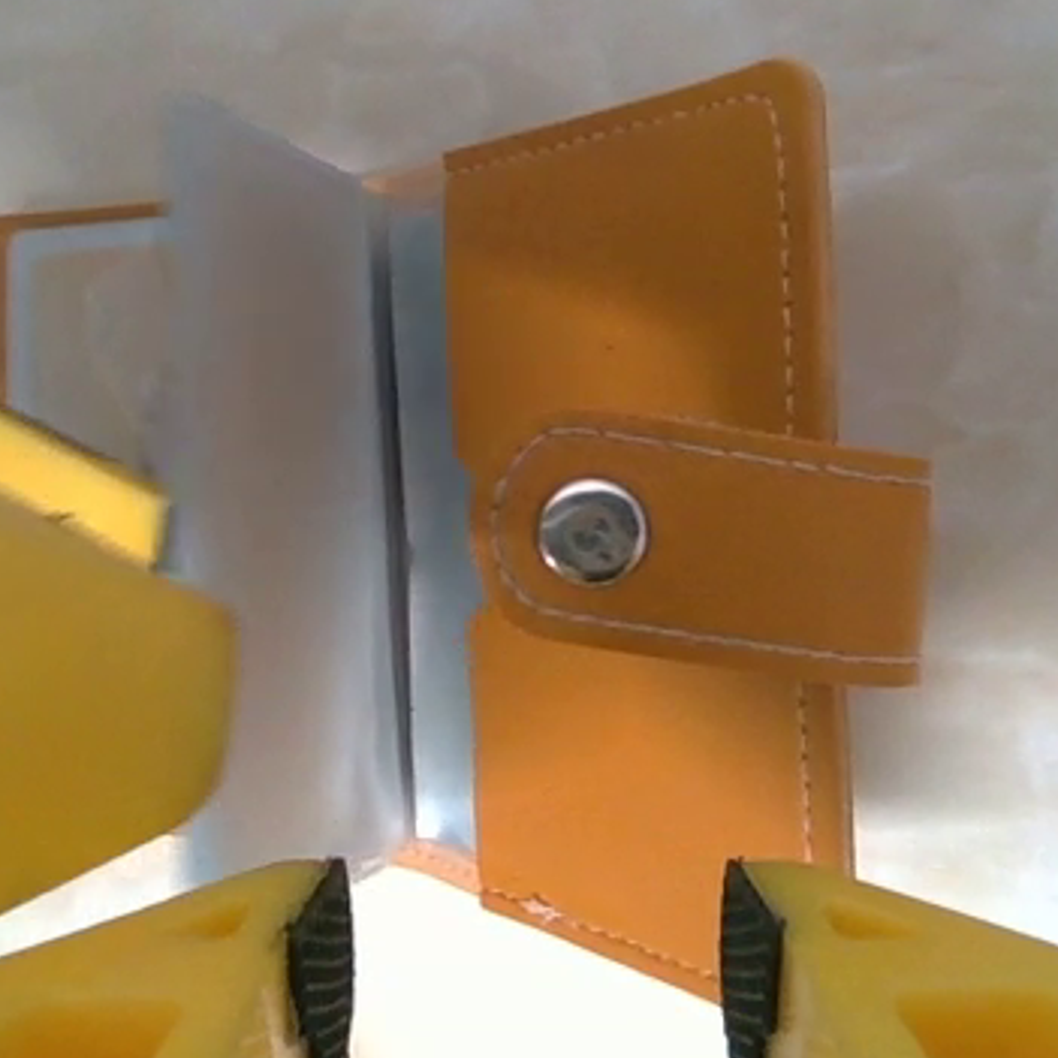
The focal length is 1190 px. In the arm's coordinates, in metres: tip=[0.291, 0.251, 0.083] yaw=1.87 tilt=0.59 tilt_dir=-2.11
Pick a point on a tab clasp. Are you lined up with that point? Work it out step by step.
Tab clasp: at (724, 544)
Where the gripper would land: (699, 774)
Gap right in the picture ≈ 0.009 m
Gap up in the picture ≈ 0.028 m
Picture right, in the arm's axes = (cos(yaw), sin(yaw)) = (cos(1.87), sin(1.87)) = (-0.295, 0.956)
Picture up, in the arm's axes = (-sin(yaw), cos(yaw)) = (-0.956, -0.295)
Move = gap right × picture right + gap up × picture up = 0.009 × (-0.295, 0.956) + 0.028 × (-0.956, -0.295) = (-0.029, 0.000) m
Target = tip + move = (0.291, 0.251) + (-0.029, 0.000) = (0.262, 0.251) m
Distance to move = √((-0.029)² + 0.000²) = 0.029 m
Lined up (within 0.02 m)? 0.029 ≥ 0.02, so no
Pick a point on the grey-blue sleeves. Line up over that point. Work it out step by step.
Grey-blue sleeves: at (275, 486)
Where the gripper would land: (699, 774)
Gap right in the picture ≈ -0.051 m
Gap up in the picture ≈ 0.032 m
Picture right, in the arm's axes = (cos(yaw), sin(yaw)) = (cos(1.87), sin(1.87)) = (-0.295, 0.956)
Picture up, in the arm's axes = (-sin(yaw), cos(yaw)) = (-0.956, -0.295)
Move = gap right × picture right + gap up × picture up = -0.051 × (-0.295, 0.956) + 0.032 × (-0.956, -0.295) = (-0.016, -0.058) m
Target = tip + move = (0.291, 0.251) + (-0.016, -0.058) = (0.275, 0.193) m
Distance to move = √((-0.016)² + (-0.058)²) = 0.060 m
Already lined up (within 0.02 m)? 0.060 ≥ 0.02, so no
